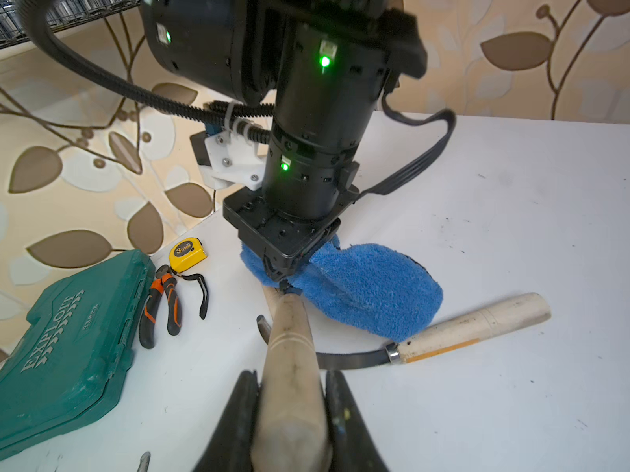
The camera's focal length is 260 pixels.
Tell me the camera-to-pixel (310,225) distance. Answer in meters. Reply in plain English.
0.186 m or so.

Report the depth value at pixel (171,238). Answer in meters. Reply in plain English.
0.543 m.

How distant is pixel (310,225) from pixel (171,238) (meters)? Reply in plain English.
They're about 0.471 m apart.

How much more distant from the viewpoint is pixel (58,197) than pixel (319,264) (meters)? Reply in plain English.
It's 0.209 m farther away.

